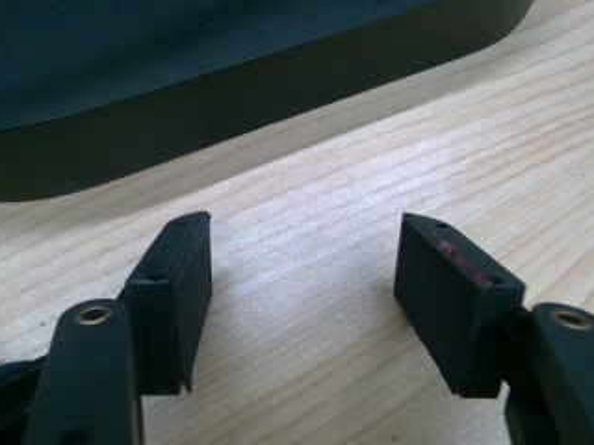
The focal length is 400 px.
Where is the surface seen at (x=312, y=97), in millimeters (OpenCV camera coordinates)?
(5, -42, 137)

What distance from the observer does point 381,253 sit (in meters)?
0.12

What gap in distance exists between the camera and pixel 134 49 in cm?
15.3

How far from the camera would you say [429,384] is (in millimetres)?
98

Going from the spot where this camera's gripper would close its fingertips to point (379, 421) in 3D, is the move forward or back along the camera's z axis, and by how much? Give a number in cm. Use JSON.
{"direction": "back", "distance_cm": 2.1}

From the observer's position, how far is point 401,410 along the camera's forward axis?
95 millimetres

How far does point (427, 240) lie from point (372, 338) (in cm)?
3.4

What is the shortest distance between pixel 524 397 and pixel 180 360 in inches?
2.20

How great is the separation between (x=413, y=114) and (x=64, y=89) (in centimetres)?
12.6

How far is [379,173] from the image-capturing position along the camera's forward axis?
0.13 meters

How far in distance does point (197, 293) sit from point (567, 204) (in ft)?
0.38

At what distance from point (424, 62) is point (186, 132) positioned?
3.63 inches

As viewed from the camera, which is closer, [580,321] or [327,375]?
[580,321]

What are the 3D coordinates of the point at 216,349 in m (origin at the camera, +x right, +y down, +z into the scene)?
(-0.020, 0.032, 0.099)

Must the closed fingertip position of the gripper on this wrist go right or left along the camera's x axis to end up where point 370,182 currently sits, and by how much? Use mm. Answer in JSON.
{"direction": "right", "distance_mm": 22}

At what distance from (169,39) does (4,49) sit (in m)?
0.07

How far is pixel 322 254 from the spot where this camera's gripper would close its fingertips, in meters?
0.006

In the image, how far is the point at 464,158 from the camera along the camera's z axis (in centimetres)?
13.6

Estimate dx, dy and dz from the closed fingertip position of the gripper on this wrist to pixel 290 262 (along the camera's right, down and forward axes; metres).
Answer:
(-0.003, 0.004, -0.002)

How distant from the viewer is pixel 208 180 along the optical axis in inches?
4.90

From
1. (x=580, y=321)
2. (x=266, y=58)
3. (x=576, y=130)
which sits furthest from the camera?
(x=576, y=130)

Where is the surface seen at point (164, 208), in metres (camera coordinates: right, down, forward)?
(-0.040, -0.004, 0.118)

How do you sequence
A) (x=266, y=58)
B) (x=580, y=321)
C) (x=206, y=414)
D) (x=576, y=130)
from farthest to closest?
1. (x=576, y=130)
2. (x=266, y=58)
3. (x=206, y=414)
4. (x=580, y=321)

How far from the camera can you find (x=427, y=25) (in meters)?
0.14

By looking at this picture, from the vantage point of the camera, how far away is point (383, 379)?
0.322 ft

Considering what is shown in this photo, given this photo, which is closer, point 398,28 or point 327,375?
point 327,375
